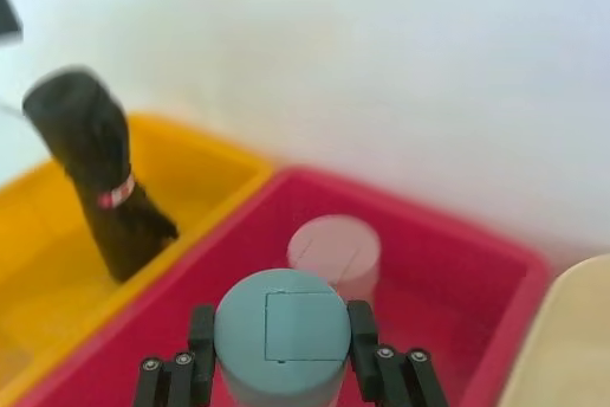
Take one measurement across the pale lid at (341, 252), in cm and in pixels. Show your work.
Physical size ≈ 5.1 cm
Opposite edges: (299, 228), (377, 273)
Size in the image = √((377 − 299)² + (273 − 228)²) = 90 px
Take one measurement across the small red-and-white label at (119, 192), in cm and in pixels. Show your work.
Physical size ≈ 2.6 cm
Opposite edges: (101, 206), (133, 183)
Size in the image = √((133 − 101)² + (206 − 183)²) = 39 px
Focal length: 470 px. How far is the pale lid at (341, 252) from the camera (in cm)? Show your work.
Distance = focal length × physical size ÷ size in the image = 470 × 5.1 ÷ 90 = 26.6 cm
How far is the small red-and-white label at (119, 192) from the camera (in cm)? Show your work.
Distance = focal length × physical size ÷ size in the image = 470 × 2.6 ÷ 39 = 31.3 cm
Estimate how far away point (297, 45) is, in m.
0.30
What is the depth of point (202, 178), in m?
0.40
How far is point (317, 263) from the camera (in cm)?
25.0
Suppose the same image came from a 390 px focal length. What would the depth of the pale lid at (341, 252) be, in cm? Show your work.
Distance = focal length × physical size ÷ size in the image = 390 × 5.1 ÷ 90 = 22.1 cm
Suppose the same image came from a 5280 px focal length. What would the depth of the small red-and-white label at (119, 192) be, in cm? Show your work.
Distance = focal length × physical size ÷ size in the image = 5280 × 2.6 ÷ 39 = 352.0 cm
